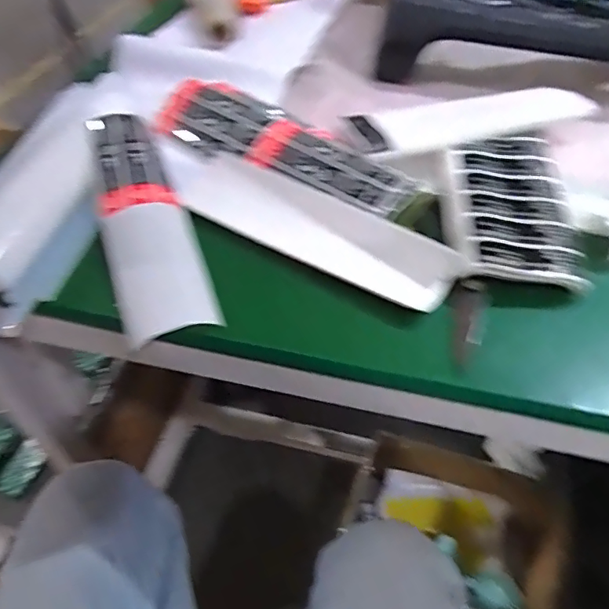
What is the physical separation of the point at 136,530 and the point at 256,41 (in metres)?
0.593

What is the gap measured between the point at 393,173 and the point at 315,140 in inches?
3.15

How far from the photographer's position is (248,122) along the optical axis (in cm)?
52.4

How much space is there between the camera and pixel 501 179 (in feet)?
1.535

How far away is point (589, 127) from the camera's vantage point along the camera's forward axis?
50.1 centimetres

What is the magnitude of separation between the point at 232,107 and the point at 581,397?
397mm

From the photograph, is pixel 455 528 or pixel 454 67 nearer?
pixel 454 67

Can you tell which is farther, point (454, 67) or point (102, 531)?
point (454, 67)

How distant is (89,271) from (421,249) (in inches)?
10.11

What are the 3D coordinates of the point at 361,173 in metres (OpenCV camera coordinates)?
(0.050, -0.115, 0.474)

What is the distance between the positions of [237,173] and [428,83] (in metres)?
0.253

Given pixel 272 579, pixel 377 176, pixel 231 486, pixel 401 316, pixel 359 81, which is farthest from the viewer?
pixel 231 486

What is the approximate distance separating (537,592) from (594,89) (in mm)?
801

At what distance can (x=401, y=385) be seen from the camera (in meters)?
0.380

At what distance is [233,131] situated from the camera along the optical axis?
1.751 ft

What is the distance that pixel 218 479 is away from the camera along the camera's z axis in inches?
45.48

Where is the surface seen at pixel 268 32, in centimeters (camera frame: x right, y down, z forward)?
(-4.8, -36.7, 73.0)

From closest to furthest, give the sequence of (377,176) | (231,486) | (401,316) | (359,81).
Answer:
(401,316) < (377,176) < (359,81) < (231,486)

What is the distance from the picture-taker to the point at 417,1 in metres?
0.558

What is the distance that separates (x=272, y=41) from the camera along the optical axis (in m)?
0.733

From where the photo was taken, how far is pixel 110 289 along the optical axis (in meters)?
0.411

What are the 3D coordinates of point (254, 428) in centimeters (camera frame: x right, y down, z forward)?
(-10.6, 26.4, 115.5)
